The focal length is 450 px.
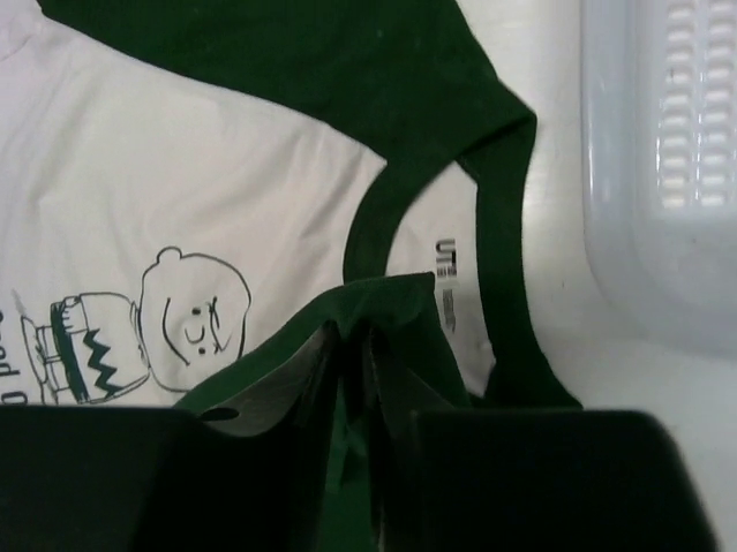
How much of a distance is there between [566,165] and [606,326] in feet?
0.276

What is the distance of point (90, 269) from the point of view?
326 mm

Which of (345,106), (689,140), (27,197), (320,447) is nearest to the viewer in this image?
(320,447)

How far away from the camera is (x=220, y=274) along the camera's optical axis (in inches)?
11.54

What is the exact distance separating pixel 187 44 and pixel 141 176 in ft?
0.298

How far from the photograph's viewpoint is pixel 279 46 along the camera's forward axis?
265 millimetres

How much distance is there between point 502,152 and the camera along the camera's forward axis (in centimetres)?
23.5

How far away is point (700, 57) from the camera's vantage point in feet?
0.668

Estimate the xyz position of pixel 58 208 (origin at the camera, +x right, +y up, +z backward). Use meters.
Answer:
(-0.229, 0.050, -0.331)

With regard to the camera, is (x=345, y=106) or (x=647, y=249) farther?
(x=345, y=106)

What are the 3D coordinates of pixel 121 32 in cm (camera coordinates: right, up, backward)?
(-16.3, 16.1, -29.8)

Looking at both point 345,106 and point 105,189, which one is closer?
point 345,106

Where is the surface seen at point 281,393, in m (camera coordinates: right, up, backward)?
(-0.016, -0.022, -0.086)

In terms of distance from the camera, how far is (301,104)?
265 millimetres

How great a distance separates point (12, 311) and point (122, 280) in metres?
0.118

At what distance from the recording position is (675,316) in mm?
217

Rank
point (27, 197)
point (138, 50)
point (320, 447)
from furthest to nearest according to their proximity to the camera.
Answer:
point (27, 197) → point (138, 50) → point (320, 447)

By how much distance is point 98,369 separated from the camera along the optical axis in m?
0.332

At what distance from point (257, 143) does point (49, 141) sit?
6.83 inches

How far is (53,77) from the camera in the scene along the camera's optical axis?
321mm

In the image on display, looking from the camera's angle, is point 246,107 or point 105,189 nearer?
point 246,107

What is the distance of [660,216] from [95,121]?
0.354m

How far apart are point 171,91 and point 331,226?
0.464 feet
